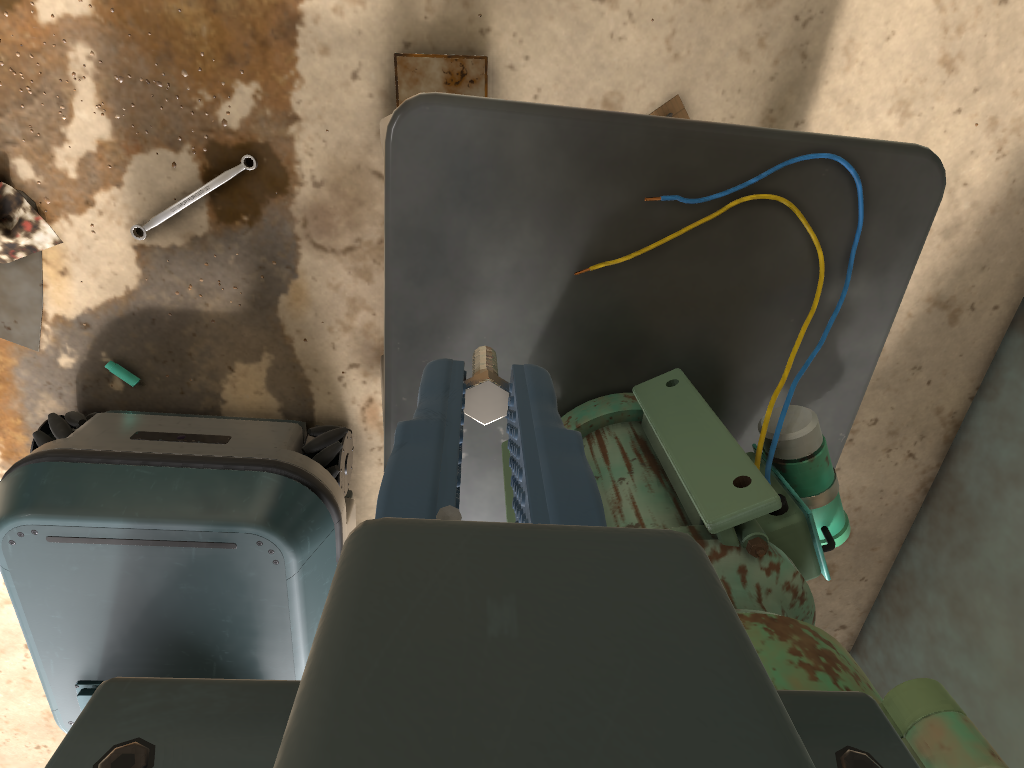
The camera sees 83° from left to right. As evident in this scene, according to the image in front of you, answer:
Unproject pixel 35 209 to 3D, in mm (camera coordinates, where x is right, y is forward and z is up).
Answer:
(-687, 834, 252)

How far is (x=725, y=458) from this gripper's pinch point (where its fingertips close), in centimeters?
21.6

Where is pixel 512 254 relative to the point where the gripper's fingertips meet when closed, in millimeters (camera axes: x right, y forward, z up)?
(8, 271, 100)

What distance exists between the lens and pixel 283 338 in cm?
94.0

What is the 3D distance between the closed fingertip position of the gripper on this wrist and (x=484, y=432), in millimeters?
340

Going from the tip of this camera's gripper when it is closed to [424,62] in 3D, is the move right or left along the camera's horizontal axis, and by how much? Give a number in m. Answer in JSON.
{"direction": "left", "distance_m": 0.106}

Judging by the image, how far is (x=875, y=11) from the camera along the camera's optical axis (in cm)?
78.5

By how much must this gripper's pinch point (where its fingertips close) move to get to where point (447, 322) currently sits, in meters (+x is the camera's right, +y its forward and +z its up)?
(-0.044, 0.292, 0.050)

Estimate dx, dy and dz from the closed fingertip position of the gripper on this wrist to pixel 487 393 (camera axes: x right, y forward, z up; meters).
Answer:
(0.001, -0.009, -0.001)

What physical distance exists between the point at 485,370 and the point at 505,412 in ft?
0.052

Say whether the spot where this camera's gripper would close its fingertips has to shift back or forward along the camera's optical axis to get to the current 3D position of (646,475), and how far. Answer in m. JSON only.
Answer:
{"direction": "forward", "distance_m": 0.239}

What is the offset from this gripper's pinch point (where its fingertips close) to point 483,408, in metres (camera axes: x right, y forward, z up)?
(0.000, -0.007, -0.006)

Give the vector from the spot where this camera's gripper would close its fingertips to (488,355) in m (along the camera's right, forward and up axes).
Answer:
(0.000, 0.013, 0.010)

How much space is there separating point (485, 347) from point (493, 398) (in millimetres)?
32

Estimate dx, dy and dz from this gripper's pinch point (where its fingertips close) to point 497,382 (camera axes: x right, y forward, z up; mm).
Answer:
(4, -9, 2)

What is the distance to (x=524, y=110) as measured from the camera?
0.399 metres

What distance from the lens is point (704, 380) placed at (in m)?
0.495

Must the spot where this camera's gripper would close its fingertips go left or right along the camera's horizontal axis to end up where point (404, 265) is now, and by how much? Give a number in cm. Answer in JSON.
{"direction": "left", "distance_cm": 7.4}

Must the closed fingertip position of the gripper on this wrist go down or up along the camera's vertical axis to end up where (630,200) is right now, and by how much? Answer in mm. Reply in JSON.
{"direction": "up", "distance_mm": 137}
